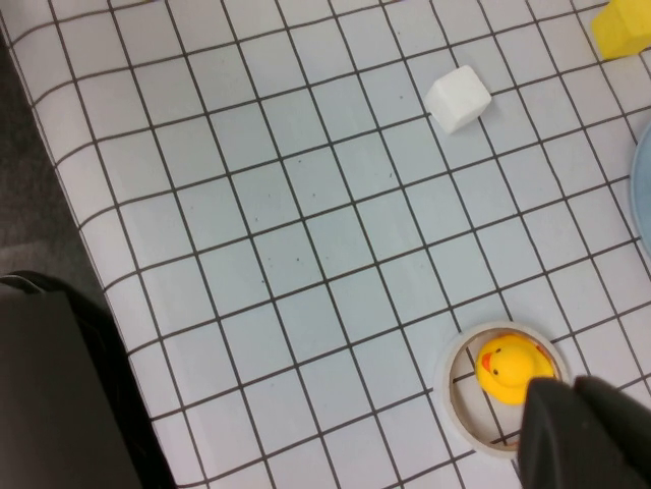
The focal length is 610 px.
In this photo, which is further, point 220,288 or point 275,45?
point 275,45

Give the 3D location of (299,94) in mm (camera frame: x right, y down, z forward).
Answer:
(-14, -121, 469)

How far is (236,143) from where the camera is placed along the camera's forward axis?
17.86 inches

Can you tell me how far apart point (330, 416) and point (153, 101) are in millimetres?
259

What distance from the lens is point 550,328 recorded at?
17.91 inches

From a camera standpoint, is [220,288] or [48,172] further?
[48,172]

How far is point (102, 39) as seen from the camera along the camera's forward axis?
45.6 cm

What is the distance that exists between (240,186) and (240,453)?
18.5 centimetres

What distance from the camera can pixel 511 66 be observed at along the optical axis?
0.50 m

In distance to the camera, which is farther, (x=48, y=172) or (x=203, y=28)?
(x=48, y=172)

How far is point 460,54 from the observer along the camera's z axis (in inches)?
19.61

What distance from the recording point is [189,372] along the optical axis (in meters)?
0.41

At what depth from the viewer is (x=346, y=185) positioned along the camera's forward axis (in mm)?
458

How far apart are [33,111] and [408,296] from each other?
301 mm

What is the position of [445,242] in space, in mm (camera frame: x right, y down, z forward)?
(95, -7, 458)

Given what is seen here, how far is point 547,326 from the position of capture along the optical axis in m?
0.46

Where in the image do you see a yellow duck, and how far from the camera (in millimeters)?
(511,370), 403 millimeters

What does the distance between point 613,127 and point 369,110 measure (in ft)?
0.66
